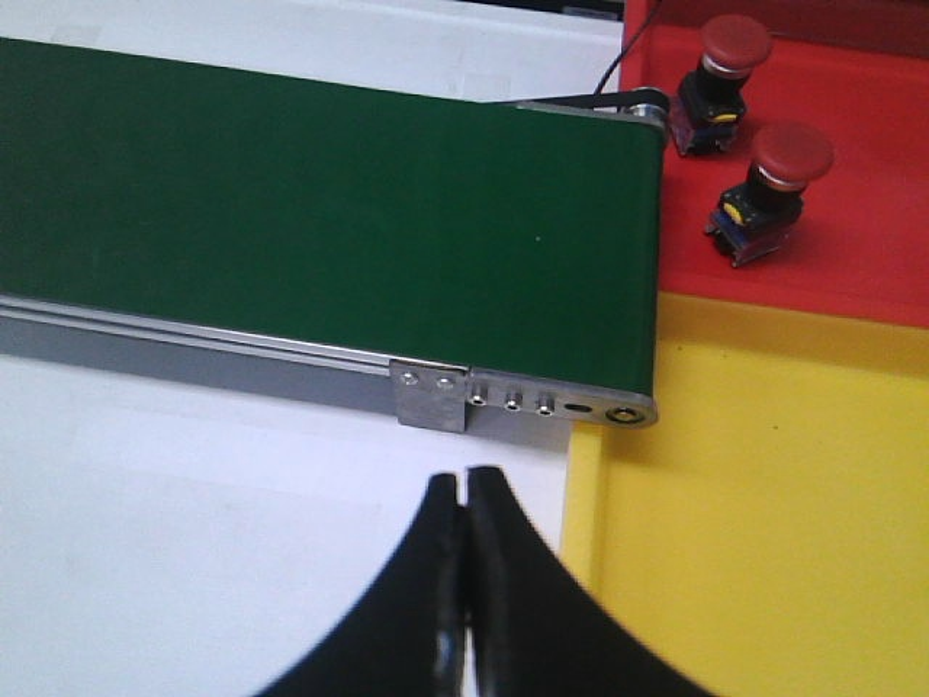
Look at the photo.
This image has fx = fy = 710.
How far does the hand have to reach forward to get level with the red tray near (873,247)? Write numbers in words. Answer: Three hundred nine millimetres.
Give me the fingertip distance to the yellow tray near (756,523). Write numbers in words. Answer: Two hundred sixty-six millimetres.
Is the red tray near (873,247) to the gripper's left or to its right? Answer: Right.
